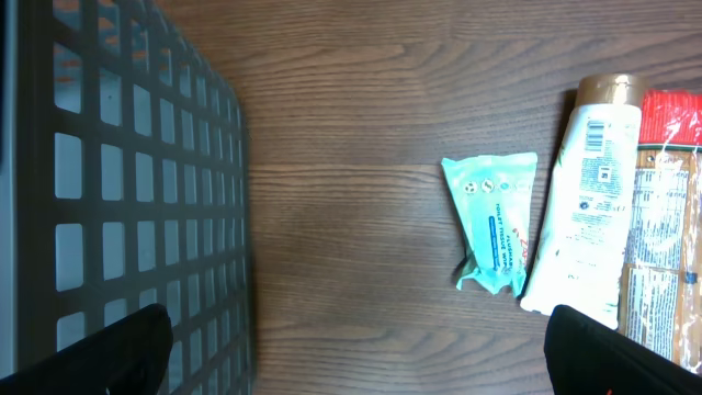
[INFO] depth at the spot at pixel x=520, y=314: 13.2in
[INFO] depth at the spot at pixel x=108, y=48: 6.5in
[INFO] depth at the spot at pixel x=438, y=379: 13.6in
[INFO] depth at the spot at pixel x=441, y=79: 13.9in
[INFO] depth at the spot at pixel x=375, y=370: 14.0in
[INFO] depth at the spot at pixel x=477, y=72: 13.7in
